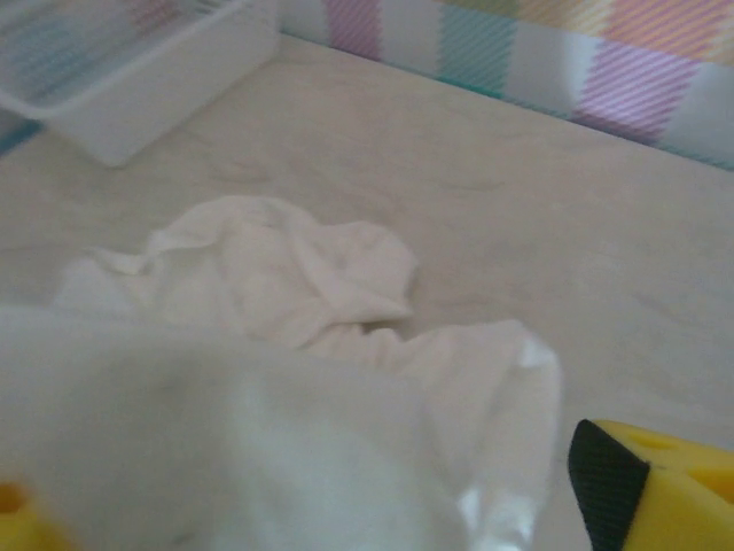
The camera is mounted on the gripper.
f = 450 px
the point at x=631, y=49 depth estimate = 42.5cm.
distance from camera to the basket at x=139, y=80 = 44.3cm.
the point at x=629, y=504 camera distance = 7.5cm.
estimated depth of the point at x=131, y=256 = 42.6cm.
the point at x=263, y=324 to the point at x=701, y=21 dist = 44.8cm.
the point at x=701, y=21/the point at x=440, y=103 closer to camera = The point at x=701, y=21.
